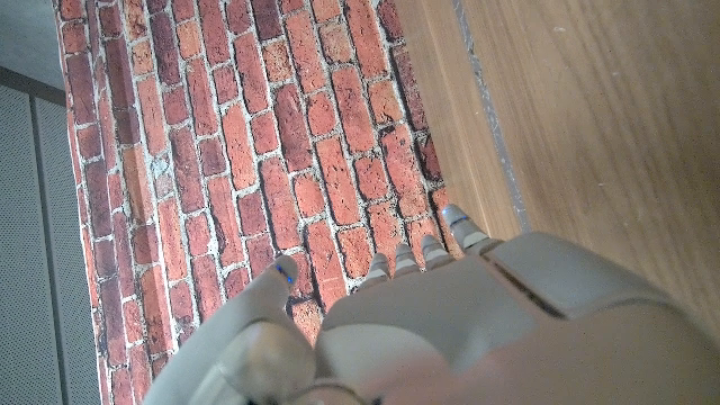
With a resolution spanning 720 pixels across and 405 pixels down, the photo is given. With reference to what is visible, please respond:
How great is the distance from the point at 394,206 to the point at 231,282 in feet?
1.266

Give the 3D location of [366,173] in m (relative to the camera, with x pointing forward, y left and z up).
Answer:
(0.526, -0.024, 0.068)

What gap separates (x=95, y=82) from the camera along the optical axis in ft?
2.178

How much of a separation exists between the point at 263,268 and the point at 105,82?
62.6cm

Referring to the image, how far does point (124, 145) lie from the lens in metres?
0.624

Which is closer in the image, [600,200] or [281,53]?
[600,200]

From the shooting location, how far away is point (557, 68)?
14.7cm

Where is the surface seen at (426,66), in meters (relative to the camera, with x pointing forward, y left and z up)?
(0.415, -0.120, 0.217)

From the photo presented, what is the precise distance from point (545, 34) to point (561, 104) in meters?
0.040

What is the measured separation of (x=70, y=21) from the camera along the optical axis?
27.14 inches

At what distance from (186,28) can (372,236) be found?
66.1 cm

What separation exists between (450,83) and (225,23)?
22.87 inches

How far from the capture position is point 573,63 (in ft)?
0.446

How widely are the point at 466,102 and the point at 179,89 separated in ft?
2.177

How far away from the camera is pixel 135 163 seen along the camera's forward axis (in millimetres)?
620

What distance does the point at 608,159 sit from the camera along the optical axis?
0.130 m

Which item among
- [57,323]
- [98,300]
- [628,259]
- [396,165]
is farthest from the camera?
[57,323]

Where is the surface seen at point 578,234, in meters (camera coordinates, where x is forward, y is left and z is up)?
(0.164, -0.147, -0.015)

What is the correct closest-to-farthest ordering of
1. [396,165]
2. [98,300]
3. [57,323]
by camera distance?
1. [396,165]
2. [98,300]
3. [57,323]

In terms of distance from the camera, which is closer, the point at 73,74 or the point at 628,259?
the point at 628,259

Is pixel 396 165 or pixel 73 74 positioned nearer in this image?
pixel 396 165

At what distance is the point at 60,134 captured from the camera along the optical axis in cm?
115.2

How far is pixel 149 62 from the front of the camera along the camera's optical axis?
2.082ft
